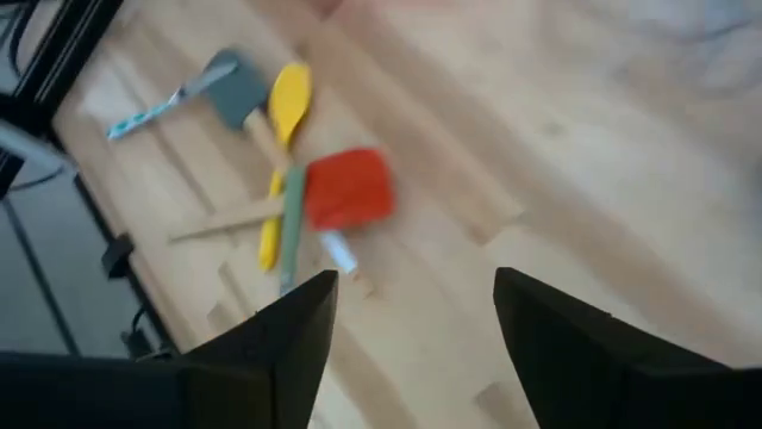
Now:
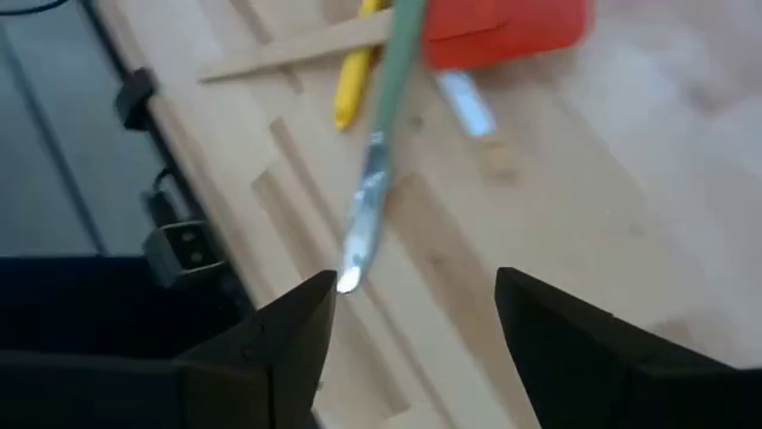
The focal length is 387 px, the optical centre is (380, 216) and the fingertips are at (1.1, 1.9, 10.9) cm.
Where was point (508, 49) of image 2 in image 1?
[357, 216]
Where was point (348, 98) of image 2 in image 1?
[268, 248]
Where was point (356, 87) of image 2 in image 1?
[273, 241]
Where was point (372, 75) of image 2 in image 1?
[281, 233]
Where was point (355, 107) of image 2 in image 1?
[274, 255]
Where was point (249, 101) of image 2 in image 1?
[203, 254]
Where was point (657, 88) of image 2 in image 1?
[452, 230]
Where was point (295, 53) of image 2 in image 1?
[230, 220]
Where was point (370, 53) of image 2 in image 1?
[279, 219]
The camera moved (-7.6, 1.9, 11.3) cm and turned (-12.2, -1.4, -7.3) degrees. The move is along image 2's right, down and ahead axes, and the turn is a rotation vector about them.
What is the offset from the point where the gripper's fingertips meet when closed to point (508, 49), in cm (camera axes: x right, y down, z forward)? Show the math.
Match in image 1: (357, 216)
Lens distortion: small
With the camera's turn undone = (357, 216) rotated by (12.2, 1.4, 7.3) degrees = (372, 130)
Shift in x = 372 - 508 = -136 px
Pixels from centre = 372 - 380 = -8 px
Depth = (focal length * move right - pixels from centre * move ahead) / shift = (387 * (-7.6) - (-8) * 11.3) / (-136) = (-2941.2 - (-90.4)) / (-136) = -2850.8 / (-136) = 21.0 cm
Right of the camera = (x - centre x) * depth / focal length = (508 - 380) * 21.0 / 387 = 6.9 cm
Down from the camera = (y - centre y) * depth / focal length = (49 - 216) * 21.0 / 387 = -9.1 cm
From the fingertips = (right, down, depth) - fingertips = (6.9, -9.1, 21.0) - (1.1, 1.9, 10.9) = (5.8, -11.0, 10.1) cm
Would the fingertips close on that exact spot? no
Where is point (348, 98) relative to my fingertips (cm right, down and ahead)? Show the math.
Match in image 1: (268, 248)
Lens distortion: small
With the camera's turn undone = (268, 248) rotated by (12.2, 1.4, 7.3) degrees = (279, 152)
Shift in x = 279 - 348 = -69 px
Pixels from centre = 279 - 380 = -101 px
Depth = (focal length * move right - pixels from centre * move ahead) / shift = (387 * (-7.6) - (-101) * 11.3) / (-69) = (-2941.2 - (-1141.3)) / (-69) = -1799.9 / (-69) = 26.1 cm
Right of the camera = (x - centre x) * depth / focal length = (348 - 380) * 26.1 / 387 = -2.2 cm
Down from the camera = (y - centre y) * depth / focal length = (98 - 216) * 26.1 / 387 = -8.0 cm
From the fingertips = (right, down, depth) - fingertips = (-2.2, -8.0, 26.1) - (1.1, 1.9, 10.9) = (-3.3, -9.9, 15.2) cm
Would the fingertips close on that exact spot? no
